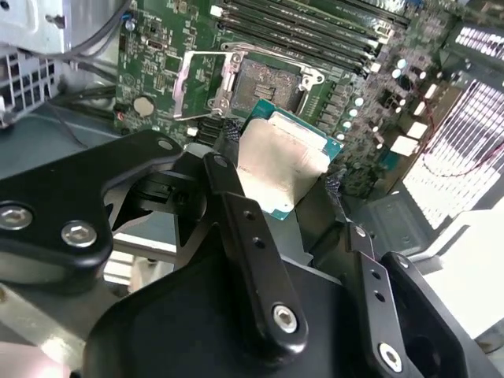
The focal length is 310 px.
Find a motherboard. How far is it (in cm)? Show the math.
Pixel: (342, 63)
Edge pixels: (118, 81), (415, 100)
Size in pixels = √((415 − 118)² + (100 − 81)²) = 298 px
Real size ≈ 29.7 cm
Distance = focal length × real size / size in pixels = 310 × 29.7 / 298 = 30.9 cm
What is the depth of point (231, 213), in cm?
8.3
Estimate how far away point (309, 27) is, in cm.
27.5
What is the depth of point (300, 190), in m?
0.155
